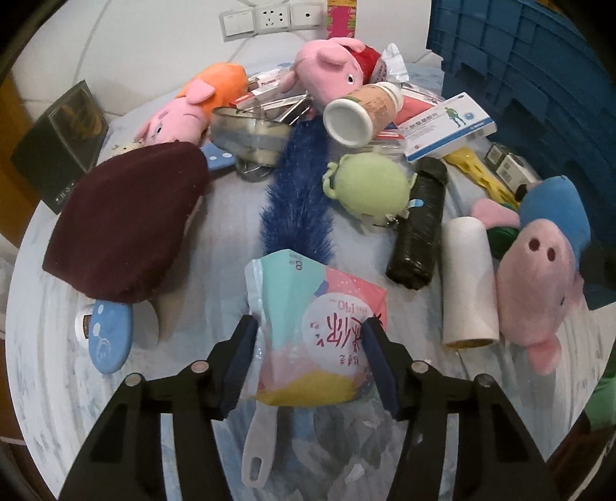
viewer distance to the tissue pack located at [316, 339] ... 9.9 cm.
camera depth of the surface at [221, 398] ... 6.2 cm.
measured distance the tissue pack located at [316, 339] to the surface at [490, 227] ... 19.3 cm.
